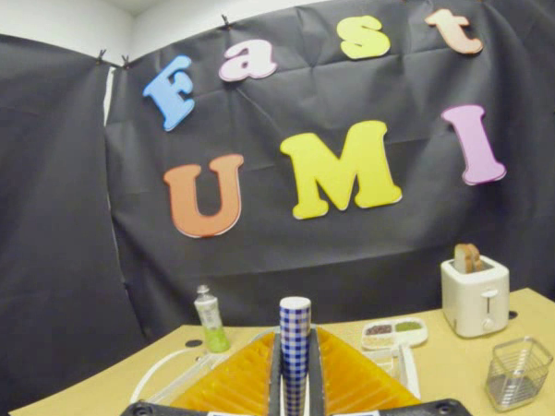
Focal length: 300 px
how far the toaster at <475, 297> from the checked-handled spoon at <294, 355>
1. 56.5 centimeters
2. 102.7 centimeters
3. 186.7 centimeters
1. 56.5 centimeters
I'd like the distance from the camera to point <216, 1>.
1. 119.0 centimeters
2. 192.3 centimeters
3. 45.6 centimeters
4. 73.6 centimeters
1. 119.0 centimeters
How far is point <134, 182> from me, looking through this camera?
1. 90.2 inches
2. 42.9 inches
2. 42.9 inches
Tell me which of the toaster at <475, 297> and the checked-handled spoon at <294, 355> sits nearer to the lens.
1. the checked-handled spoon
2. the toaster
1. the checked-handled spoon
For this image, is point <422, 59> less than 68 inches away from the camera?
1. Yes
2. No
1. Yes
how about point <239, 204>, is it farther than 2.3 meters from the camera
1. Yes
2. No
2. No
